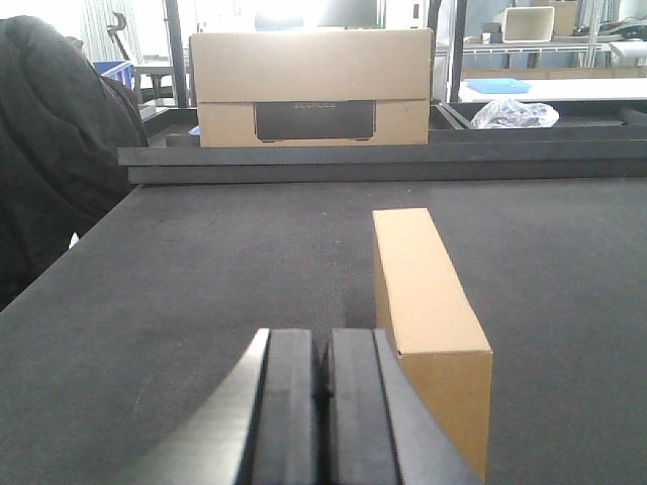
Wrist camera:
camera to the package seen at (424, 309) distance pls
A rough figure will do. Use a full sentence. Measured from the camera, the package seen at (424, 309) is 33 centimetres away.
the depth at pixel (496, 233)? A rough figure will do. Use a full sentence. Pixel (496, 233) appears at a camera distance of 79 centimetres.
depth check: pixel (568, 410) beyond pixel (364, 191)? Nope
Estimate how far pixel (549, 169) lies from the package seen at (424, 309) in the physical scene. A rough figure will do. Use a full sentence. The distance separating the package seen at (424, 309) and pixel (549, 169) is roughly 81 centimetres.
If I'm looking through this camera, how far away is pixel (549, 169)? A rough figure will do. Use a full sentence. The z-distance from the camera to pixel (549, 169) is 102 centimetres.
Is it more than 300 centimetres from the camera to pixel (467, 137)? Nope
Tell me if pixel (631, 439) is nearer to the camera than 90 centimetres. Yep
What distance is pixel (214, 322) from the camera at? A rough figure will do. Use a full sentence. Pixel (214, 322) lies at roughly 58 centimetres from the camera.
